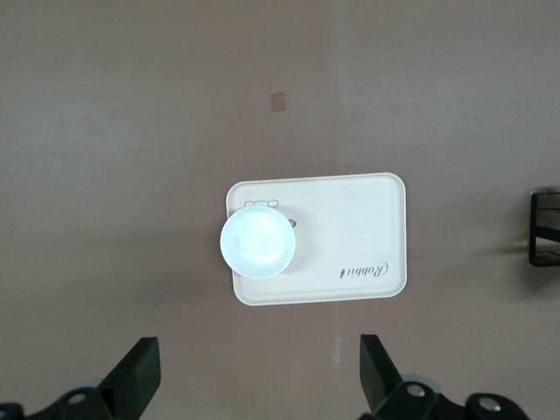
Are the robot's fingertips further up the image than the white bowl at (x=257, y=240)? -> No.
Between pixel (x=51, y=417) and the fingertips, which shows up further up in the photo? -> The fingertips.
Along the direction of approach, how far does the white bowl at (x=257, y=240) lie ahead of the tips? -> 16.3 in.
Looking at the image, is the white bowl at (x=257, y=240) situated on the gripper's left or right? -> Left.
